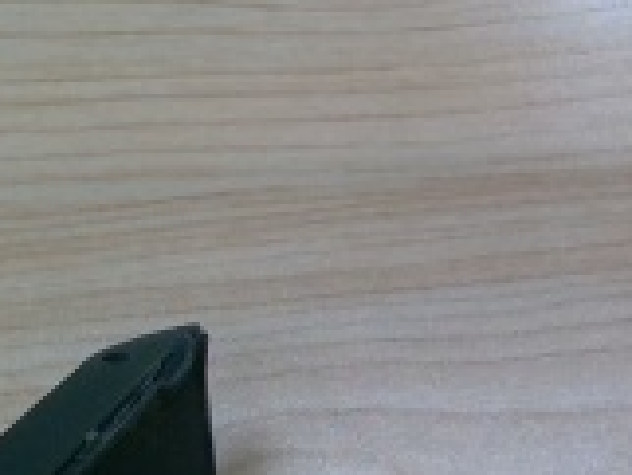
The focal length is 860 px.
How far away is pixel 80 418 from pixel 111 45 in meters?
0.09

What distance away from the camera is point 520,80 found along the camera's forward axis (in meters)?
0.14

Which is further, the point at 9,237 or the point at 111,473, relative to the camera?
the point at 9,237

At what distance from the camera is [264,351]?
11.8cm

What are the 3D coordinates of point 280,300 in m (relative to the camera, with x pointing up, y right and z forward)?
(-0.009, -0.004, 0.122)

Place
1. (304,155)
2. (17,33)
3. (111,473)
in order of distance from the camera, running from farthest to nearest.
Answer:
(17,33)
(304,155)
(111,473)

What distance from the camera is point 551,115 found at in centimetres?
13.2

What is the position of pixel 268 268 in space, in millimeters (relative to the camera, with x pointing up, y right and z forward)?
(-5, -6, 125)

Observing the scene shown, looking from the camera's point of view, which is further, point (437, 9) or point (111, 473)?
point (437, 9)

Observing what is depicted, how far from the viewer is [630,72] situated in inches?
5.29

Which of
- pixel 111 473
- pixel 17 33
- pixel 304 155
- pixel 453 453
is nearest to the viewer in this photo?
pixel 111 473

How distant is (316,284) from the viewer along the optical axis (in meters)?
0.12

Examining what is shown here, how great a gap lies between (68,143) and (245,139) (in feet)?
0.09

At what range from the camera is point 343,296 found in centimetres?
12.0

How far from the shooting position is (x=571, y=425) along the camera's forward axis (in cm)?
10.4

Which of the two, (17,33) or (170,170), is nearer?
(170,170)

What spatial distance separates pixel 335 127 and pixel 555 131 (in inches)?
1.35

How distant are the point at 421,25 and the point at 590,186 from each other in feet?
0.14

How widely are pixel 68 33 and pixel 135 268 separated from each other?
51 millimetres

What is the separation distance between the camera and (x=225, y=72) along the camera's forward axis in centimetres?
14.7

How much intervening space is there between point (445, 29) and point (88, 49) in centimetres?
6.0

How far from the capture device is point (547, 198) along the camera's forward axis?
0.12 meters

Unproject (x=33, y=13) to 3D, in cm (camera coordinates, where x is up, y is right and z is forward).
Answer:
(3.8, -4.7, 16.2)
